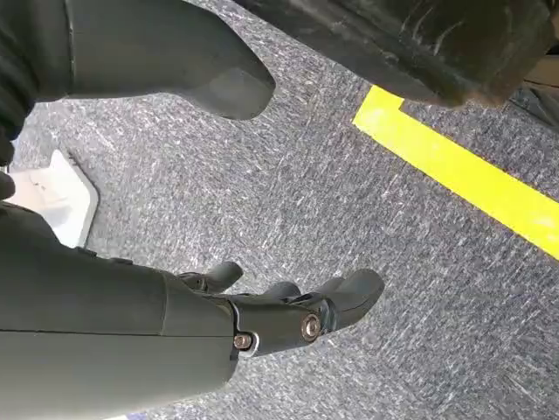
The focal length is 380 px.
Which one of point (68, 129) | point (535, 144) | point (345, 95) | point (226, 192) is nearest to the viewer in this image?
point (535, 144)

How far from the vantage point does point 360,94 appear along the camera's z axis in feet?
2.09

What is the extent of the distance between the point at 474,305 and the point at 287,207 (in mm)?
366

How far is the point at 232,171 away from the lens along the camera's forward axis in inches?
32.39

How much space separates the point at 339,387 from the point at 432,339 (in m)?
0.23

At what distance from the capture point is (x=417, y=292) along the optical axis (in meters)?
0.63

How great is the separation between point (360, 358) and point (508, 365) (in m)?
0.25

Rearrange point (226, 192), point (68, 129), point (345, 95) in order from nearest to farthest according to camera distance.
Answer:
point (345, 95)
point (226, 192)
point (68, 129)

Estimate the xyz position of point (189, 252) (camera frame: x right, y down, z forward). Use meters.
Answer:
(-0.225, 0.106, 0.941)

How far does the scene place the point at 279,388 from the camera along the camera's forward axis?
861 mm

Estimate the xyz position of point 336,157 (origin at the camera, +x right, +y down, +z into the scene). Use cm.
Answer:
(10.2, -9.4, 67.8)

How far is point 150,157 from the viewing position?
3.203 feet

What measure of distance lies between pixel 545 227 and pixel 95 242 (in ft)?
3.86

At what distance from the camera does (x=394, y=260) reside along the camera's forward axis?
25.34 inches

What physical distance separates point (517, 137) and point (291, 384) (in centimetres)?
65.6

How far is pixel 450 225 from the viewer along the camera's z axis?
585mm

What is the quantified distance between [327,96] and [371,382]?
54.2cm

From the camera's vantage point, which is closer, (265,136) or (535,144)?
(535,144)

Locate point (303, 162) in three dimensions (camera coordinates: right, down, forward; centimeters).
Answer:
(4.5, -9.0, 71.8)

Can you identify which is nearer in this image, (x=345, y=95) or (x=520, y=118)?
(x=520, y=118)

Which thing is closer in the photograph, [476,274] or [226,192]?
[476,274]

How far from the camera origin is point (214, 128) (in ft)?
2.75

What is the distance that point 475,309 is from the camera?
23.11 inches
